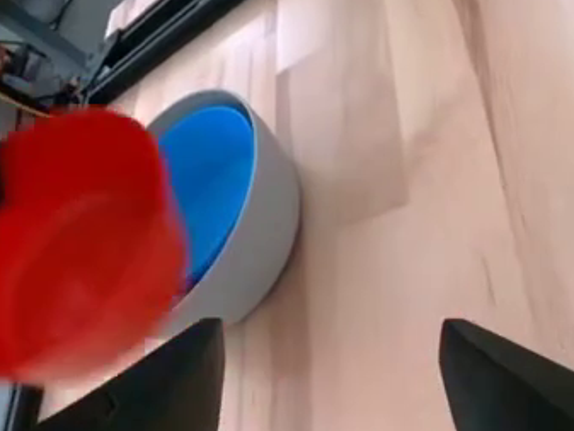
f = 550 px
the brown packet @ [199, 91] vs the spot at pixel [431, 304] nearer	No brown packet in this image.
blue bowl position in the image	[200, 179]
the spot at pixel [167, 33] depth	55.0 centimetres.
distance camera to the red bowl @ [43, 247]	25.3 centimetres.
